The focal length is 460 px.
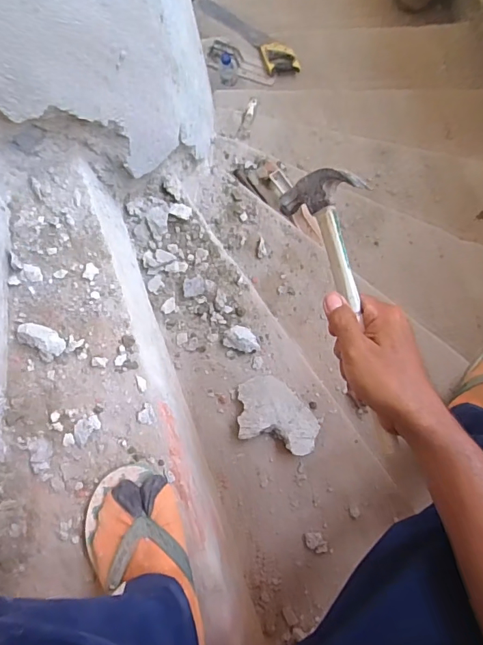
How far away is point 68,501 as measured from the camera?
1.778 feet

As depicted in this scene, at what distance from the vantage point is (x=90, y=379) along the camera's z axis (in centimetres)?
55.8

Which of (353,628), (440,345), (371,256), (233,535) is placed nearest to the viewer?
(353,628)

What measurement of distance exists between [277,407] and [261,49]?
146.8 cm

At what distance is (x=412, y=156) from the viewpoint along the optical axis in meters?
1.280

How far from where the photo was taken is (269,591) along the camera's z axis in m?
0.686

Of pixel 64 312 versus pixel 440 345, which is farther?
pixel 440 345

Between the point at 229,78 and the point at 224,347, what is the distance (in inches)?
45.72

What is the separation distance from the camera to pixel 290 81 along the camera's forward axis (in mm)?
1702

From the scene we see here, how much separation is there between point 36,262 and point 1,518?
31.1 cm

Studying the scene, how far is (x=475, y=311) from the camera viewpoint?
1.074 metres

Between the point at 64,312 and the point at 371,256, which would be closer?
the point at 64,312

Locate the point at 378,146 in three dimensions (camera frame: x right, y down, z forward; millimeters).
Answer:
(375, -480, 1272)

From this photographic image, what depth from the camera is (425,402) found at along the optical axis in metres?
0.370

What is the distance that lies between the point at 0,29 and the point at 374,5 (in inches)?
74.05

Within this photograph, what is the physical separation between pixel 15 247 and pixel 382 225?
2.677ft

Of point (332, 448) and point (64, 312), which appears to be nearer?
point (64, 312)

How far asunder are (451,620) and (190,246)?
0.593 meters

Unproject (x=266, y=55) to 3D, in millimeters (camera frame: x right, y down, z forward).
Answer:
(88, -950, 1667)

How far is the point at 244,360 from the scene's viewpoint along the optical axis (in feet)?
2.407

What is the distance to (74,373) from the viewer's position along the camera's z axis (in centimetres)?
56.0

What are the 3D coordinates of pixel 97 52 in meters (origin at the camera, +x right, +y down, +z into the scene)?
(-0.144, -0.269, 0.468)

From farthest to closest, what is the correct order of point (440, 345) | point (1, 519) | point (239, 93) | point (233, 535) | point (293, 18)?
point (293, 18), point (239, 93), point (440, 345), point (233, 535), point (1, 519)
